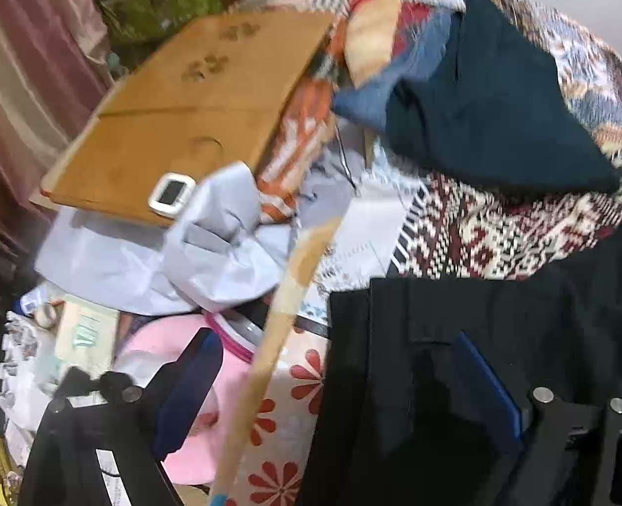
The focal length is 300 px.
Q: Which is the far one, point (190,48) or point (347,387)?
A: Farther: point (190,48)
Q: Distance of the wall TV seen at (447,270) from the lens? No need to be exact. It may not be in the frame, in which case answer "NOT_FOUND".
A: NOT_FOUND
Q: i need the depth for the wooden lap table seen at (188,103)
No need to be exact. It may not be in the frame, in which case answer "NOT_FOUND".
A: It's about 0.35 metres away.
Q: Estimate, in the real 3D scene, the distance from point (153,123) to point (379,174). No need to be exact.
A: About 0.31 metres apart.
